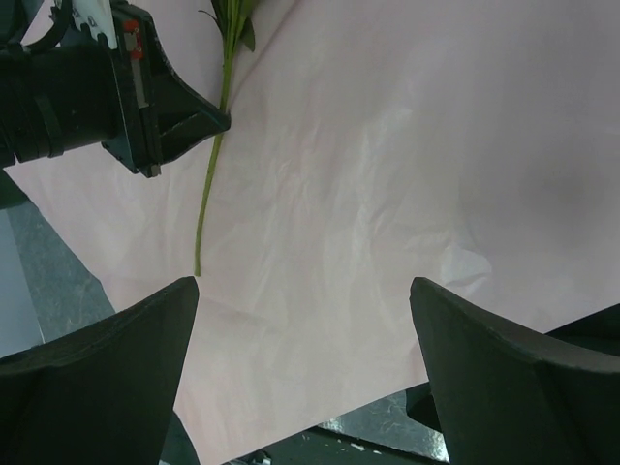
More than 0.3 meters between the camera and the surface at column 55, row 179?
Yes.
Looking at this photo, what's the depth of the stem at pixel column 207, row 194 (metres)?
The camera is 0.36 meters from the stem at pixel column 207, row 194.
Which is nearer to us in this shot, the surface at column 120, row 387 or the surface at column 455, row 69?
The surface at column 120, row 387 is nearer the lens.
